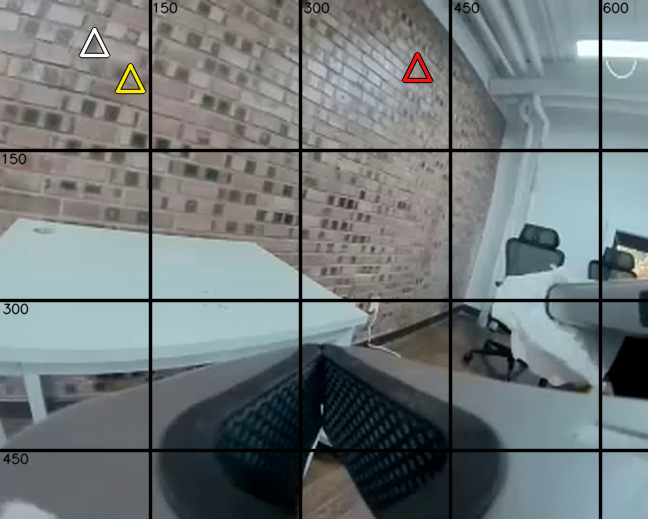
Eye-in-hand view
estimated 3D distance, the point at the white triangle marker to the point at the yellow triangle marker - 15.4 centimeters
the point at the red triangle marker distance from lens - 146.9 centimeters
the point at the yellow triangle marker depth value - 63.0 centimeters
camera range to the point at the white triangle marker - 51.9 centimeters
